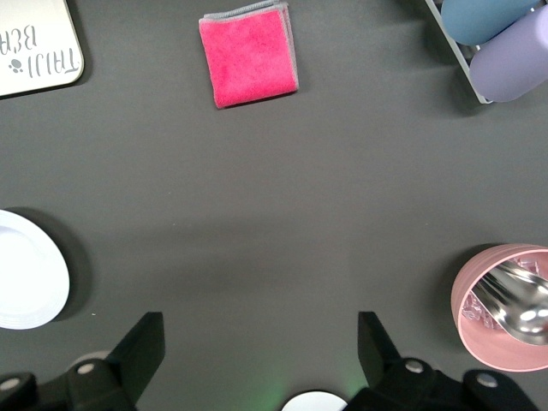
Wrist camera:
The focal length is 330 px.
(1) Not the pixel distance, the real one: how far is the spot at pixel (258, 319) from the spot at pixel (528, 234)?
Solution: around 46.1 cm
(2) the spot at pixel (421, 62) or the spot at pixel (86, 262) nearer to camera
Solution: the spot at pixel (421, 62)
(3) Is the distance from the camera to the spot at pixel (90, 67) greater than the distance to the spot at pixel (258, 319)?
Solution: no
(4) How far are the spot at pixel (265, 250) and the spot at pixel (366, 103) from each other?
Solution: around 27.5 cm
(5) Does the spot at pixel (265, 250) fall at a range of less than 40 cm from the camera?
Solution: no
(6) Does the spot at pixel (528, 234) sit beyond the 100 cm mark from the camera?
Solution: no
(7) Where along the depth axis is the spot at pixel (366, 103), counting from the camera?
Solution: around 47.6 cm
